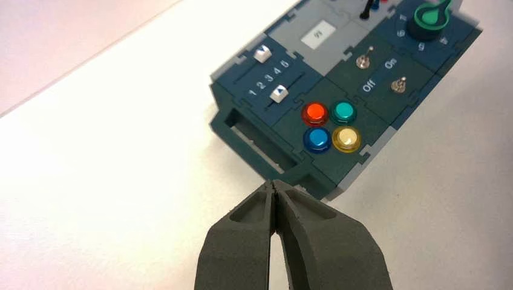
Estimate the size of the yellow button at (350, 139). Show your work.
Real span ≈ 3.1 cm
Edge pixels: (333, 139), (360, 139)
Span in the image = 360 - 333 = 27 px
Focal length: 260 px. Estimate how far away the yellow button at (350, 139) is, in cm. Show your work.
Distance = focal length * real span / span in the image = 260 * 3.1 / 27 = 29.9 cm
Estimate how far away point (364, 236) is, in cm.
7.7
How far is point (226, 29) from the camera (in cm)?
48.1
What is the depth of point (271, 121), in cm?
32.0
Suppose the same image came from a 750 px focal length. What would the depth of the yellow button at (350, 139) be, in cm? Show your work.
Distance = focal length * real span / span in the image = 750 * 3.1 / 27 = 86.1 cm
